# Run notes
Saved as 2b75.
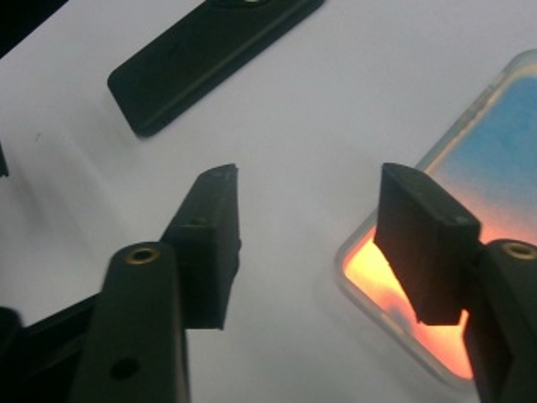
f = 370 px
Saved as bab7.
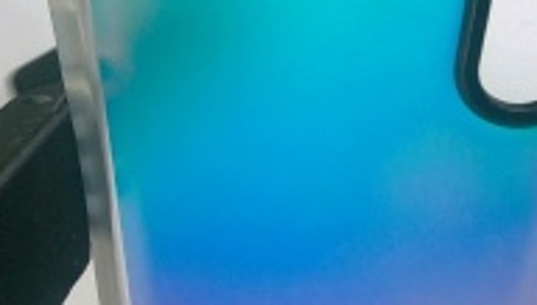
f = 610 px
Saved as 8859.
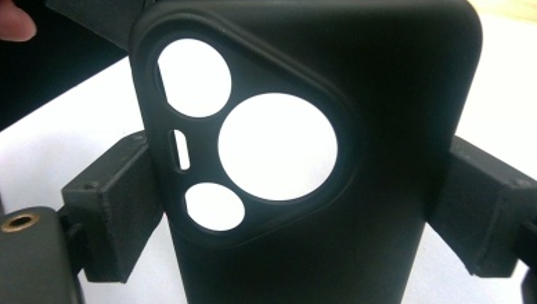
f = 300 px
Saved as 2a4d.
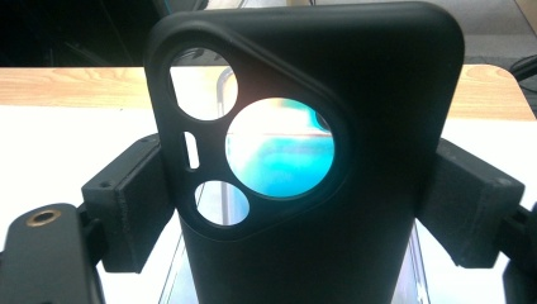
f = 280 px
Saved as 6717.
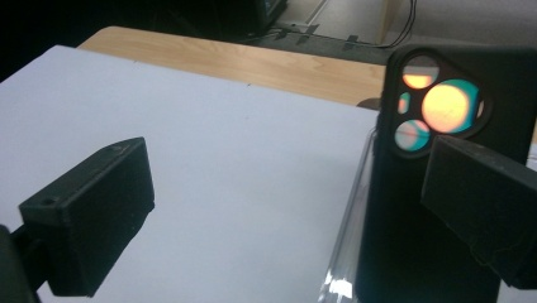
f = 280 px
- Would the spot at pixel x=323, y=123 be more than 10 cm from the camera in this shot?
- Yes
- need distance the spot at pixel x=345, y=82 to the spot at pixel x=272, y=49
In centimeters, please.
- Roughly 133.7 cm
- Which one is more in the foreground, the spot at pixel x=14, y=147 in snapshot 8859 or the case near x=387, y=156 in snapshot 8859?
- The case near x=387, y=156 in snapshot 8859
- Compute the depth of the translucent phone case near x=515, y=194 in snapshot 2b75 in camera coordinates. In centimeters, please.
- Roughly 15.3 cm
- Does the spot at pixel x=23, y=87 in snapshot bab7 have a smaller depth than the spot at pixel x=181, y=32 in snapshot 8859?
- No
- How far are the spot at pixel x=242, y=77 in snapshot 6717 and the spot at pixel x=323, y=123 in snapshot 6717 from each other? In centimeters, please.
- Roughly 15.7 cm
